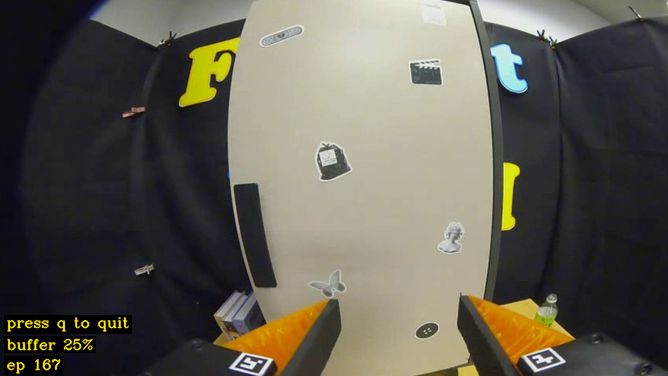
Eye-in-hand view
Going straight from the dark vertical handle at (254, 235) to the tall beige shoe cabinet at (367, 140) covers 17.2 cm.
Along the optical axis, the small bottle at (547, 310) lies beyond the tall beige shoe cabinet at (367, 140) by 11.1 cm.
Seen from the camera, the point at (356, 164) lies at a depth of 27.4 cm.
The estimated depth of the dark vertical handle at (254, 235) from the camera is 27.8 cm.
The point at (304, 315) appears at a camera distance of 12.9 cm.
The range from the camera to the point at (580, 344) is 4.2 cm.
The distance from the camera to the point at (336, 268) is 28.9 cm.
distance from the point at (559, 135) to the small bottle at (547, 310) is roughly 79.0 cm
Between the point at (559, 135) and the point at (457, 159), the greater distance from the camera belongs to the point at (559, 135).
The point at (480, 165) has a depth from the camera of 27.7 cm.
